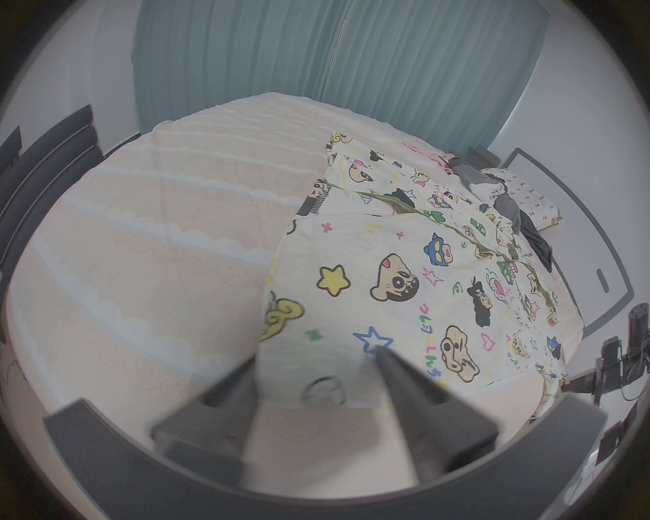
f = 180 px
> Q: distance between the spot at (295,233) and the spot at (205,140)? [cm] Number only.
27.1
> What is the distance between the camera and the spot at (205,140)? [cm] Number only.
22.5
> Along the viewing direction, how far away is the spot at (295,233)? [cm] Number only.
13.2
